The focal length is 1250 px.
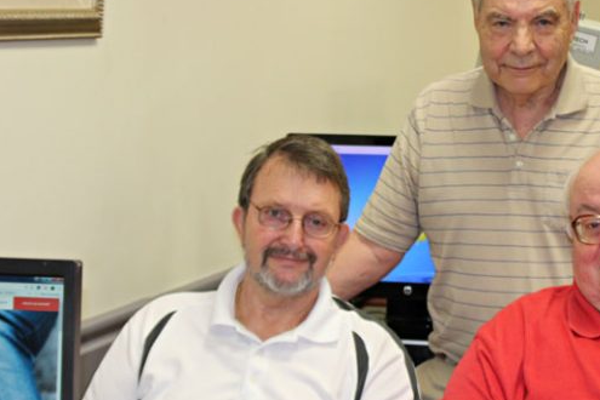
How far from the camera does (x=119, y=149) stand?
2628mm

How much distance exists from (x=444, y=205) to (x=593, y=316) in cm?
59

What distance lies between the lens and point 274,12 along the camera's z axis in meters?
3.34

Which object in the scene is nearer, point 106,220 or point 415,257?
point 106,220

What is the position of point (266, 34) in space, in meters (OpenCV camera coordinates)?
(-0.09, -0.44, 3.30)

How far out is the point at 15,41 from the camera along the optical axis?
2.25 m

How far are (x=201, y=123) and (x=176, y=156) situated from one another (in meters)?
0.15

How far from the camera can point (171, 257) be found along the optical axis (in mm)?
2887

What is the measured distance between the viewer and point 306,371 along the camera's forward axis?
2.20 metres

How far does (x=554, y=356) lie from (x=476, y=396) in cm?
16

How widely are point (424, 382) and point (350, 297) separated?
0.27m

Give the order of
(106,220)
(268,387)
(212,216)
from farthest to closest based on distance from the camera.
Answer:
(212,216) → (106,220) → (268,387)

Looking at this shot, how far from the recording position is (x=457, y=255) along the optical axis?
9.05 feet

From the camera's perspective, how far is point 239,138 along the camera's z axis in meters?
3.20

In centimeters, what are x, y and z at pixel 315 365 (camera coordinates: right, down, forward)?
(3, 29, 220)

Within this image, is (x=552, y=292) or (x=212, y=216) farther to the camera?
(x=212, y=216)

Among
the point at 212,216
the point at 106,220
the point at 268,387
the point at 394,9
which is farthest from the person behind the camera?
the point at 394,9

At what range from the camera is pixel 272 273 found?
88.0 inches

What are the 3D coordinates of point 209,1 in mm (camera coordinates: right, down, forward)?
(-218, -475, 2989)

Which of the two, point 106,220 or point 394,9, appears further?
point 394,9

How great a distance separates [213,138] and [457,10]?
2039mm

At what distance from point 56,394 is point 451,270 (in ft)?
4.46

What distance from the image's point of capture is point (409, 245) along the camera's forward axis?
289cm
